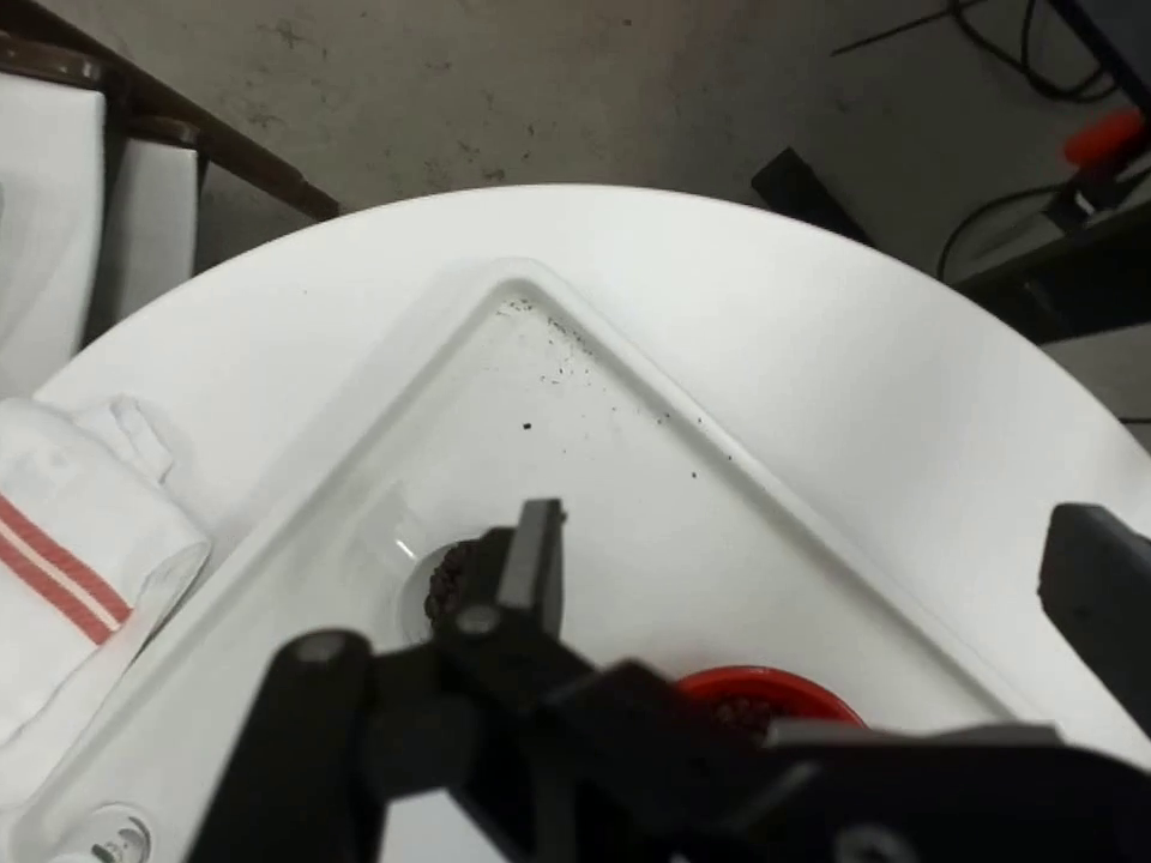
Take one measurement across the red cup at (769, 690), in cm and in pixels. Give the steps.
True size ≈ 8.9 cm
Opposite edges: (686, 676), (846, 703)
Size in pixels = √((846 − 686)² + (703 − 676)²) = 162 px
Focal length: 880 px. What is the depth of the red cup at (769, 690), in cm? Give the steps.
Distance from the camera = focal length × true size ÷ size in pixels = 880 × 8.9 ÷ 162 = 48.3 cm
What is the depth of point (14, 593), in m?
0.465
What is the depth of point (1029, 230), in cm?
132.5
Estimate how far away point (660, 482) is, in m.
0.514
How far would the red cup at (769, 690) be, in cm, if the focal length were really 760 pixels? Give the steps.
Distance from the camera = focal length × true size ÷ size in pixels = 760 × 8.9 ÷ 162 = 41.8 cm
